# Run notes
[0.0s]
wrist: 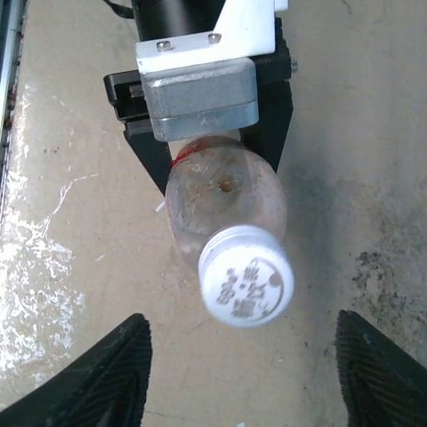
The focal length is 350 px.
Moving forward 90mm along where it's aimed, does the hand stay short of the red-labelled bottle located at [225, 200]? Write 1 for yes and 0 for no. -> 0
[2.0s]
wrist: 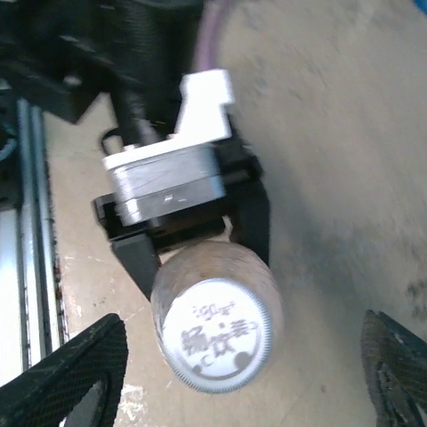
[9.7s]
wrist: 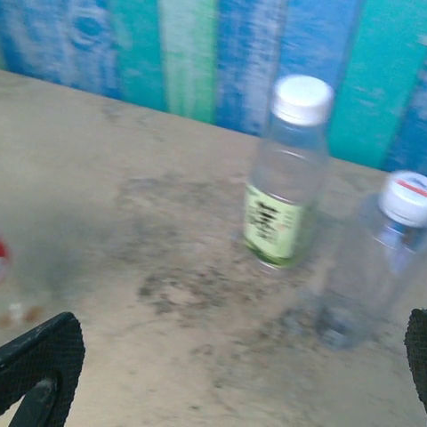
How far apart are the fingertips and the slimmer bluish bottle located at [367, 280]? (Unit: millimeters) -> 176mm
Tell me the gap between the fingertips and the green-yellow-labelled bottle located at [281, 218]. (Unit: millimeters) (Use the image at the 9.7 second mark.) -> 212mm
